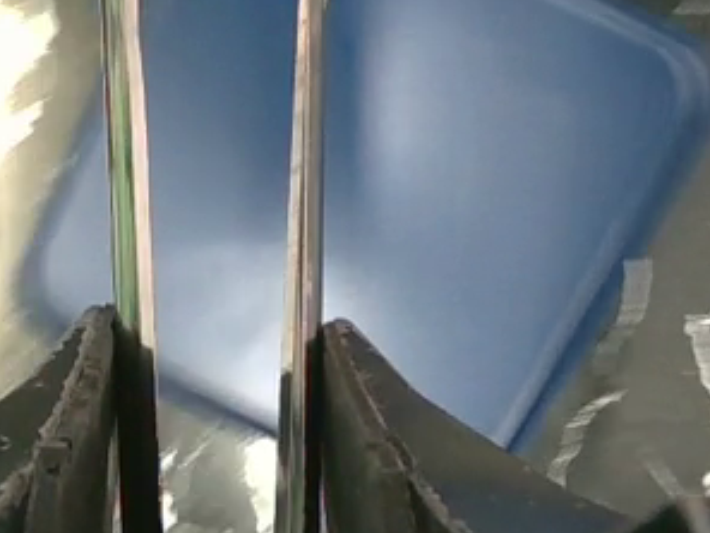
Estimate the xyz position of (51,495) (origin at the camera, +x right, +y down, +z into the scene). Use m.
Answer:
(-0.028, 0.021, 0.085)

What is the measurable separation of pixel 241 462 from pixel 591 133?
6.70 inches

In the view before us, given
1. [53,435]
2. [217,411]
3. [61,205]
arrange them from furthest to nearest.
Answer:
[217,411] → [61,205] → [53,435]

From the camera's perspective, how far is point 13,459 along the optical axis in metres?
0.087

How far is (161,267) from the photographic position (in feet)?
1.079

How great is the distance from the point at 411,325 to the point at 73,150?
5.27 inches

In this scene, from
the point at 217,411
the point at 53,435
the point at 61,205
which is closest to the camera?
the point at 53,435

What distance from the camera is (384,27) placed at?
0.312m

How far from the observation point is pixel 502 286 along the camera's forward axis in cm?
33.8

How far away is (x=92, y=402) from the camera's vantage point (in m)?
0.108

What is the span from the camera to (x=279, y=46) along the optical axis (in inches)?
12.27

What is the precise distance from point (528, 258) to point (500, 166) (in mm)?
34

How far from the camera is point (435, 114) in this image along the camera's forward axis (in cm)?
32.1

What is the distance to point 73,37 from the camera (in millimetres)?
307

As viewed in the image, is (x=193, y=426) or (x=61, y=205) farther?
(x=193, y=426)

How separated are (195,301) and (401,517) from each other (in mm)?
258

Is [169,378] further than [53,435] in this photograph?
Yes

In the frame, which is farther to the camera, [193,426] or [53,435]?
[193,426]

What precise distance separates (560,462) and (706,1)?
6.56 inches

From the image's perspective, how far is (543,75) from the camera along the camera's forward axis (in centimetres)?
31.9

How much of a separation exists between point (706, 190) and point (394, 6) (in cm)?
12.3

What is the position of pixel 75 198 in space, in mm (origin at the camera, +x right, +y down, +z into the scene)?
(-98, -24, 320)

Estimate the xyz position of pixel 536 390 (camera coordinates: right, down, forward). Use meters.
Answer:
(0.063, 0.044, 0.348)
